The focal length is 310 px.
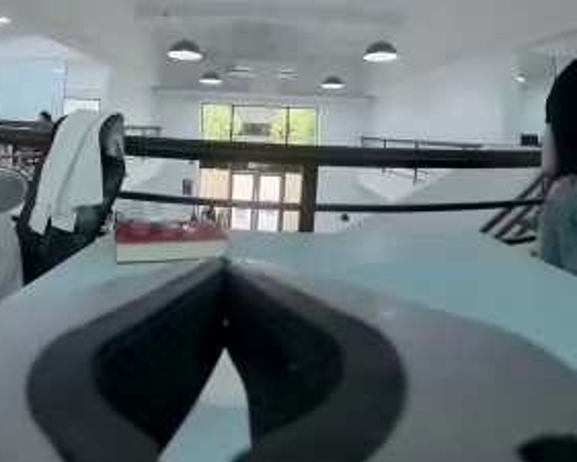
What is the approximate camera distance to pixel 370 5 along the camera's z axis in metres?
4.417

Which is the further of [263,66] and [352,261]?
[263,66]

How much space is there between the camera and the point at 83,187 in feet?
2.609

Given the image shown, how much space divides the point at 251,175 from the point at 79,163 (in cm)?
694.1

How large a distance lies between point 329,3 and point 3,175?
574.1 cm

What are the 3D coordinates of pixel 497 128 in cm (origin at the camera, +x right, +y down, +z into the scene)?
(300.3, -121.2, 393.8)

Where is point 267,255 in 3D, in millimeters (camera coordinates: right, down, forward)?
(-52, 64, 830)

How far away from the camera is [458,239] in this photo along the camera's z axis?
100.8cm

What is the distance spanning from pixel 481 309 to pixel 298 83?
21.440ft

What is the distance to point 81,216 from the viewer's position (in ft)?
2.666

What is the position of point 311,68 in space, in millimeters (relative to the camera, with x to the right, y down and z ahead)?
(582, -3418, 6102)

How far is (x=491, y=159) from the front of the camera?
4.042 feet

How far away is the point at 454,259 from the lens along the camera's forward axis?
847 millimetres

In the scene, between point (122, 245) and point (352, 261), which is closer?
point (122, 245)

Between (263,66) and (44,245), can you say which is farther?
(263,66)

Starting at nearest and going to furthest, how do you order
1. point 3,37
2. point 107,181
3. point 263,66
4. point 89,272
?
1. point 89,272
2. point 107,181
3. point 3,37
4. point 263,66

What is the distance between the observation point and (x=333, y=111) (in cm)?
658.5

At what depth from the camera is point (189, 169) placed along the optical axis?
7.324 meters

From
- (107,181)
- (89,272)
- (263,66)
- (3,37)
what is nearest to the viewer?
(89,272)

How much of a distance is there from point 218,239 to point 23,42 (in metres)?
5.700

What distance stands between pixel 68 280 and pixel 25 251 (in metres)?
0.514

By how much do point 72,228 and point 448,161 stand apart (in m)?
1.365

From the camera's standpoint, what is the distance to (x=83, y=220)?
2.670ft
